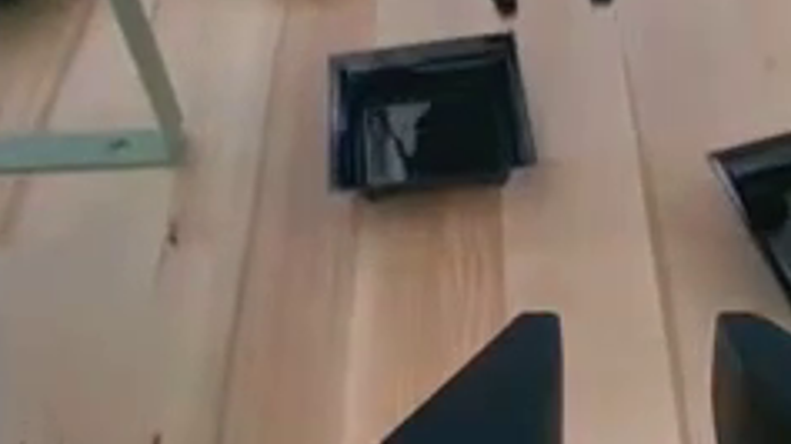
the square plate near (428, 108), width
(in centimeters)
~6.2 cm.

Guess how far the square plate near (428, 108) is from the lens. (in centimeters)
~35.2 cm.

